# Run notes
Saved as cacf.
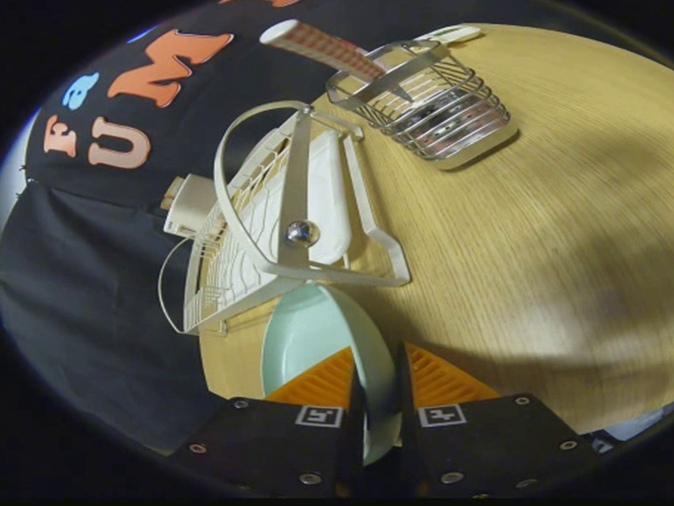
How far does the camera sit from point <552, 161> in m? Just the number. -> 0.121
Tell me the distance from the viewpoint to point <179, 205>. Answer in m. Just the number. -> 0.584
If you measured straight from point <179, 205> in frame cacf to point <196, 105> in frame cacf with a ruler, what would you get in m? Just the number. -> 0.306
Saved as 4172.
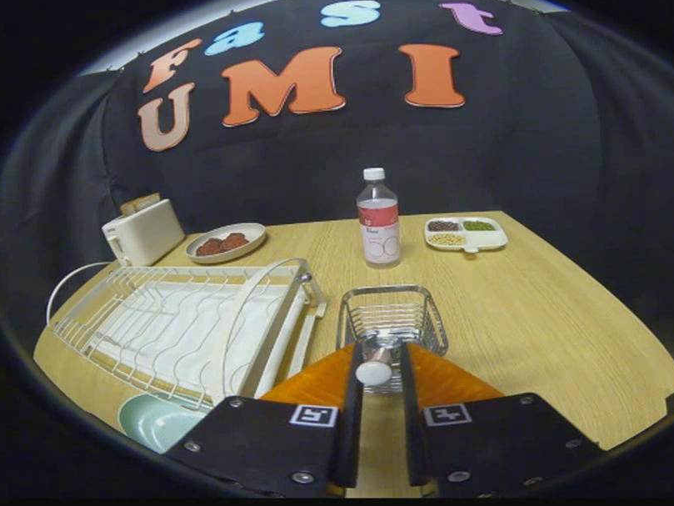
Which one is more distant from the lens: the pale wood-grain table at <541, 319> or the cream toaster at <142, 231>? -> cream toaster
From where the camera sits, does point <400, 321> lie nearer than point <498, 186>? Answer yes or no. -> Yes
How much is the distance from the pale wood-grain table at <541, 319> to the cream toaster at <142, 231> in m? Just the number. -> 0.782
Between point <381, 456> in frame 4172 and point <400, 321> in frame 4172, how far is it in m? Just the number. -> 0.165
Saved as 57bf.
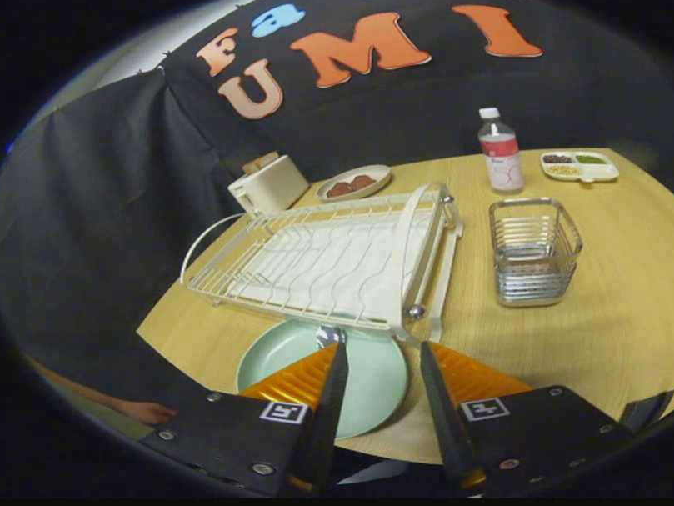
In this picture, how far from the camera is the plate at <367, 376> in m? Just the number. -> 0.260
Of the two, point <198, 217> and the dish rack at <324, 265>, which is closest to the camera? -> dish rack at <324, 265>
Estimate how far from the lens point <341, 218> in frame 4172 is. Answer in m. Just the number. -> 0.680
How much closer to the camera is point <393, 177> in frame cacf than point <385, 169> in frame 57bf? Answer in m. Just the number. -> 0.403
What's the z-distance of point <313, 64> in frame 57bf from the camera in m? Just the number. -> 0.574
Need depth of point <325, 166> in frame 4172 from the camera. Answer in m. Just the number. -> 0.624
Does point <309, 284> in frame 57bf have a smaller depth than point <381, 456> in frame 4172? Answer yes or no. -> No
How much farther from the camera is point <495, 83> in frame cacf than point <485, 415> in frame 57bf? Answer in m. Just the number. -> 0.095
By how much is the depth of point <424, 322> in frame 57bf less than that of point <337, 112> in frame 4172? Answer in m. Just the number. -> 0.262
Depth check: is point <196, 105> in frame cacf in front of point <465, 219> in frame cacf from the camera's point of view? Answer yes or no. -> No
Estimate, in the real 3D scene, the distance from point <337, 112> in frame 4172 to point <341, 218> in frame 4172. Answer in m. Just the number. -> 0.302
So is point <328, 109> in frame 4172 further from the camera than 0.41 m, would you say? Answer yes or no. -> Yes
